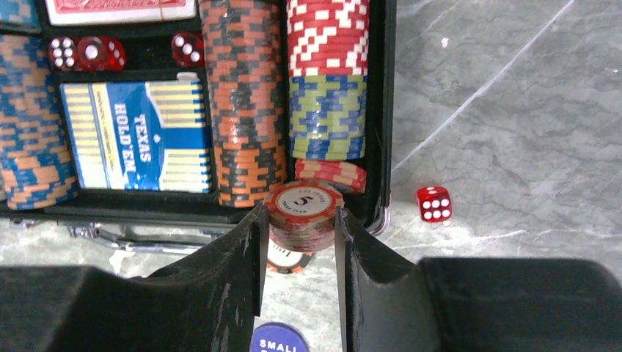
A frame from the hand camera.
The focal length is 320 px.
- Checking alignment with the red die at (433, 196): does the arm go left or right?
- Right
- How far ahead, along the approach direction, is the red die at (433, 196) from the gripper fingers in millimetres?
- 27 mm
